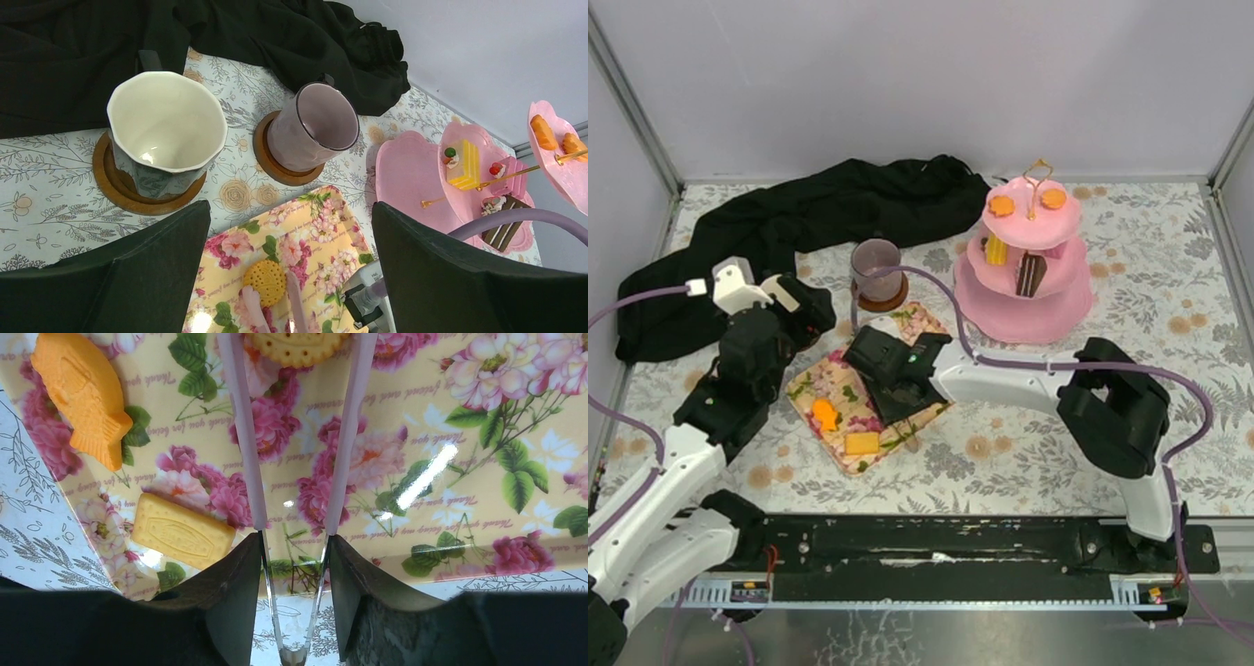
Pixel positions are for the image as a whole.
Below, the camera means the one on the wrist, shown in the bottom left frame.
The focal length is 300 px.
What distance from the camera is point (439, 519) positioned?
164mm

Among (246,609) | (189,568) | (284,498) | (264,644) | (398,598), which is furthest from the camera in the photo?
(264,644)

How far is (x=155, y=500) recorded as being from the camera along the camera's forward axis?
0.537 feet

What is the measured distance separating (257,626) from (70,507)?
139mm

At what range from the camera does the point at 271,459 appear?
0.510ft

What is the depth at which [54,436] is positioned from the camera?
0.505 feet

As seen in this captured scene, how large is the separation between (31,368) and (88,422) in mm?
41

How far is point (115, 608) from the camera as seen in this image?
1.36 inches

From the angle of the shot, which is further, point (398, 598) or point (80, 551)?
point (80, 551)

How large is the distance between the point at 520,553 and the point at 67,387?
24.1 centimetres

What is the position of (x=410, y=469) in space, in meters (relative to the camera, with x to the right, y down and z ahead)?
(0.058, -0.017, 0.152)

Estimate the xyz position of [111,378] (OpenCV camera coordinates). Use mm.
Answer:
(-84, -57, 135)

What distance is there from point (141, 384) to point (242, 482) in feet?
0.224

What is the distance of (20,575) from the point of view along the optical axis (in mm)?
212

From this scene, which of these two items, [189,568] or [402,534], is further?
[189,568]

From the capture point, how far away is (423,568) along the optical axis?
0.557 ft

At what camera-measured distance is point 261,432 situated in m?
0.150
